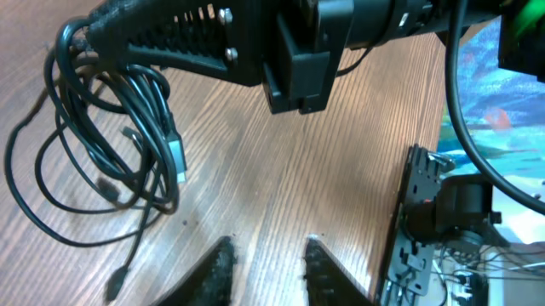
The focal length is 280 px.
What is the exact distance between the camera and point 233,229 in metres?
0.39

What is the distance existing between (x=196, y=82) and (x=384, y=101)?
1.183 ft

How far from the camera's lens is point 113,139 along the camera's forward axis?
1.279ft

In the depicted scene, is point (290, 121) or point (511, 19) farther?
point (290, 121)

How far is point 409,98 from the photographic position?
572 millimetres

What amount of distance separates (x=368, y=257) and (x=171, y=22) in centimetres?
42.4

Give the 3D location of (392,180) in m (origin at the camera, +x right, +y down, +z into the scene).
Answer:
(0.211, 0.049, 0.491)

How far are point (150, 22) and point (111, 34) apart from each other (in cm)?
1.9

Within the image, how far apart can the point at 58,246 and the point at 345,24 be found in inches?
15.80

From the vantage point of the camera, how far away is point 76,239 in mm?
338

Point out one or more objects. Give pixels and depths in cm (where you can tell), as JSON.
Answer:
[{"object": "cables", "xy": [128, 135]}, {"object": "wooden table", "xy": [281, 170], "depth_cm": 44.1}]

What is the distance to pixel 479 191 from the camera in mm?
321

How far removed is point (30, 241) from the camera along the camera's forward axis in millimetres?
326

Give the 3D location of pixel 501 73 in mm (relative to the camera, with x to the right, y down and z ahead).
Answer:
(639, -223, 766)

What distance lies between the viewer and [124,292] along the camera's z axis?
0.33 metres

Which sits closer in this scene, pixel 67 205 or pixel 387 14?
pixel 387 14

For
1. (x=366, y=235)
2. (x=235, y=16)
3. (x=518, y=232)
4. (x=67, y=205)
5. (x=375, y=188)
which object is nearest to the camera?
(x=235, y=16)

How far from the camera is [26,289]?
31.0 cm
